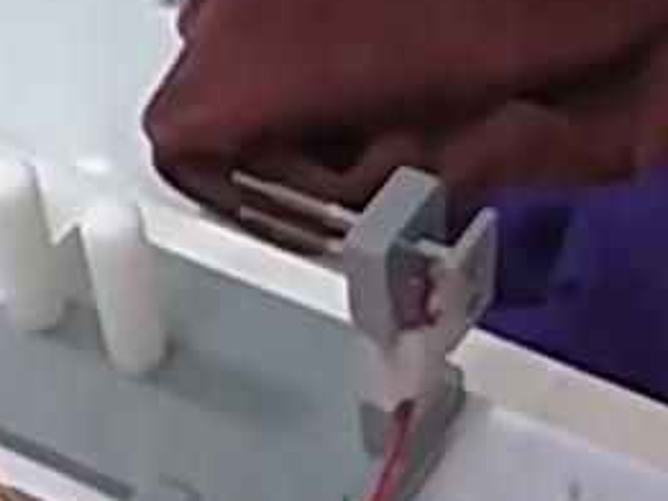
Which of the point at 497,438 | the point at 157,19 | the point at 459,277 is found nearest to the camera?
the point at 459,277

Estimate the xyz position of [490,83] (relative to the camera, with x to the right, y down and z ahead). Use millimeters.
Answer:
(53, -57, 560)

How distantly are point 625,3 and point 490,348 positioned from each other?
0.608 feet

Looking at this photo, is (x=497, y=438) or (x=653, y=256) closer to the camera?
(x=497, y=438)

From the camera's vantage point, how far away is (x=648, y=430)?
42.0cm

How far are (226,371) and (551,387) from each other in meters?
0.084

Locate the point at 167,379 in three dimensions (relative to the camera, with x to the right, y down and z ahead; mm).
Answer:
(-42, 33, 430)

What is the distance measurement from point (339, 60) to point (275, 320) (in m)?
0.137

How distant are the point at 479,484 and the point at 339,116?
171 millimetres

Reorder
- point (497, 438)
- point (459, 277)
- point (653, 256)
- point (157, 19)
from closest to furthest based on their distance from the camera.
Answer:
point (459, 277), point (497, 438), point (653, 256), point (157, 19)

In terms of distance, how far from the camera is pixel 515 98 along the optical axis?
0.562 metres

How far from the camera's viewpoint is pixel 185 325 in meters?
0.442

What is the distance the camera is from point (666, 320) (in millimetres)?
485

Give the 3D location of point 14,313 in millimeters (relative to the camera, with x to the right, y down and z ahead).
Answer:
(-83, 16, 438)

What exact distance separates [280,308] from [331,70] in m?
0.129

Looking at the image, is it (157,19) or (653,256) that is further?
(157,19)

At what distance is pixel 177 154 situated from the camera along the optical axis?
544 millimetres

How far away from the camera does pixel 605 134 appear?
1.818ft

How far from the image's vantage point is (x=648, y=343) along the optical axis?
0.483 meters

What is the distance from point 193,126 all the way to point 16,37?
0.152 meters

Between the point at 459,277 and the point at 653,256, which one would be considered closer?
the point at 459,277

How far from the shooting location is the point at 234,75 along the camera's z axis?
549mm

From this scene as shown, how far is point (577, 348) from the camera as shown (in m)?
0.480
